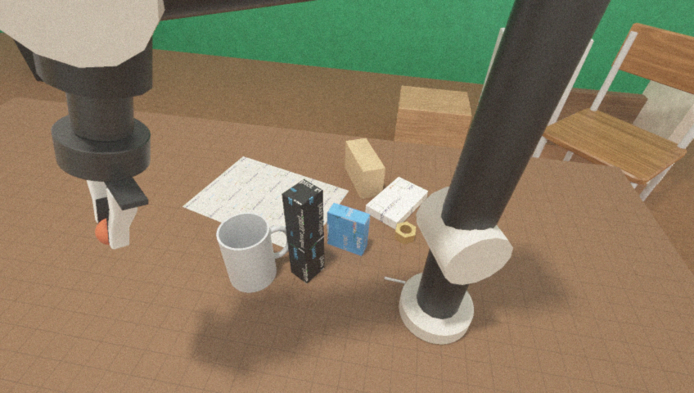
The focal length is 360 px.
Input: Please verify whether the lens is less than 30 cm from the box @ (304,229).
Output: no
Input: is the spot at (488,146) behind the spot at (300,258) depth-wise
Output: no
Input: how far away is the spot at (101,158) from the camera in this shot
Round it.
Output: 26 cm
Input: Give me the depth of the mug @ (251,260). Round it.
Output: 56 cm
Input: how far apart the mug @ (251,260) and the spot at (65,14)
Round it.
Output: 42 cm
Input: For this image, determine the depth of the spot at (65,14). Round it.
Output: 19 cm
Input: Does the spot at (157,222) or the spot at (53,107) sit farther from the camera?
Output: the spot at (53,107)
